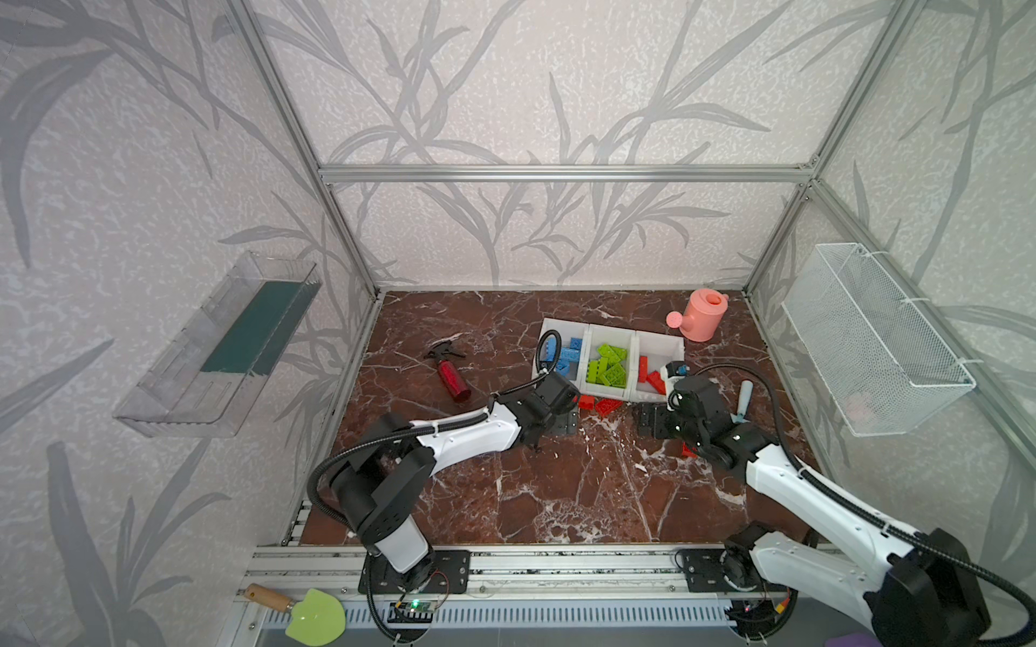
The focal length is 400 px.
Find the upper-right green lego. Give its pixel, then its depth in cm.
(606, 350), 105.8 cm
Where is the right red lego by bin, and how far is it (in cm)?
(604, 407), 95.3 cm
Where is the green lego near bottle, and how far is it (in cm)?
(593, 366), 101.7 cm
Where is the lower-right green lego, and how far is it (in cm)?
(603, 378), 96.8 cm
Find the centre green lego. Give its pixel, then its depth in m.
(616, 376), 0.982 m
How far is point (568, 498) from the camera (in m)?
0.84
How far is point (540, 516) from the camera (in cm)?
81.8
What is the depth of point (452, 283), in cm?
126.1
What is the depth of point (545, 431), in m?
0.81
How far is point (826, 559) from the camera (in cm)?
54.7
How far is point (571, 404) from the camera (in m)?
0.83
